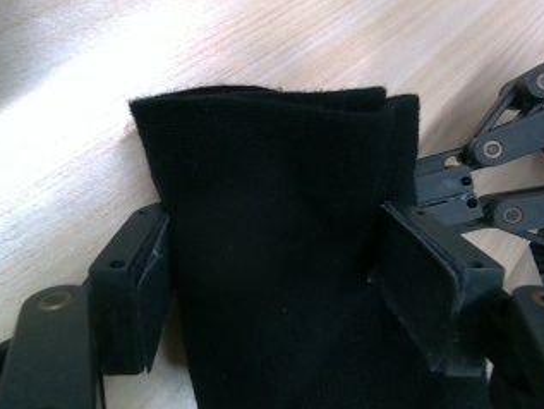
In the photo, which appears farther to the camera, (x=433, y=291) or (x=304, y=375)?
(x=304, y=375)

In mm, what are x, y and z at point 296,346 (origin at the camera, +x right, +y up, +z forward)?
(6, -35, 93)

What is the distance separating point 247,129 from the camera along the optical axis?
0.080 meters

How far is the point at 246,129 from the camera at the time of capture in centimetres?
8.0

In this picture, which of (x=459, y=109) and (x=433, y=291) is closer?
(x=433, y=291)

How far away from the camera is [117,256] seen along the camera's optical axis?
0.068m

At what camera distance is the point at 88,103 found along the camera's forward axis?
101 mm

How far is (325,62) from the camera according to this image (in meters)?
0.145

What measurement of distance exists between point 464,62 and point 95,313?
19.6 cm

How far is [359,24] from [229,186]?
0.108 m

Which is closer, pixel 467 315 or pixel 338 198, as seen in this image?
pixel 467 315

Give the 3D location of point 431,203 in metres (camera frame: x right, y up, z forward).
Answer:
(0.046, 0.000, 0.111)

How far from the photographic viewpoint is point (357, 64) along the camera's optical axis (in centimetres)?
15.3

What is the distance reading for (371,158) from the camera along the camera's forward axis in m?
0.086

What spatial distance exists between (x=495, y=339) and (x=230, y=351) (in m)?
0.055

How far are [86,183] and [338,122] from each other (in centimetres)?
6.9

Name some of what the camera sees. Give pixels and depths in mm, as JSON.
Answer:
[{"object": "cloth", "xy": [272, 248], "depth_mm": 89}]

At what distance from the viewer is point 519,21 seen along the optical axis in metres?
0.214
